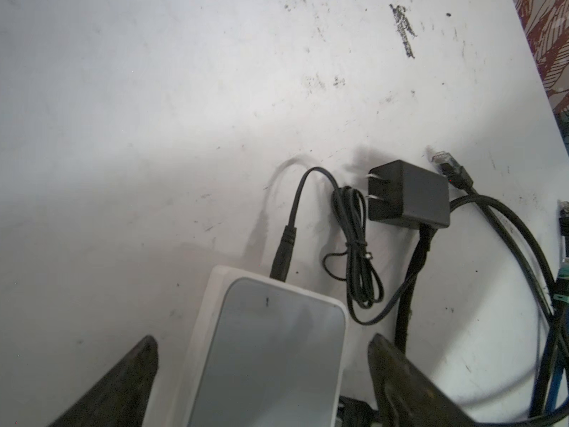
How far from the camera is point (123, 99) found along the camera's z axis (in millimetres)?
101

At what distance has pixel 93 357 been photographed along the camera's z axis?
88 millimetres

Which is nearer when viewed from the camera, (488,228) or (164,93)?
(164,93)

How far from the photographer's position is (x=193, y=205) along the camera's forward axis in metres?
0.112

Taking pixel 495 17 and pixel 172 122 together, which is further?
pixel 495 17

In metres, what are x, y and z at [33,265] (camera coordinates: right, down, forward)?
(-0.094, 0.018, 0.081)

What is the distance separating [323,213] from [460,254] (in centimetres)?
14.7

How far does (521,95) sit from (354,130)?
0.312 metres

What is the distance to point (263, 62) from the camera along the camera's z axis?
14.1cm

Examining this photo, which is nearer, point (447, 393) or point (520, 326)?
point (447, 393)

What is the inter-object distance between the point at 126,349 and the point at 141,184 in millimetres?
65

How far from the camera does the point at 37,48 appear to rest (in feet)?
0.285

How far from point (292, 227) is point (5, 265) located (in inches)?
4.72

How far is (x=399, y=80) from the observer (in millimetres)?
209

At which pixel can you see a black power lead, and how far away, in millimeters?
(285, 251), 132 millimeters

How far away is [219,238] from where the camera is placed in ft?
0.384

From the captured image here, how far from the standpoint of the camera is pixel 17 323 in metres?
0.077

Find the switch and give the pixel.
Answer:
(276, 321)

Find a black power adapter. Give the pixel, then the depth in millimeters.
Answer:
[409, 194], 154 millimeters

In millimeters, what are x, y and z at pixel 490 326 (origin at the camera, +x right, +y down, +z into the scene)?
(179, 93, 232)
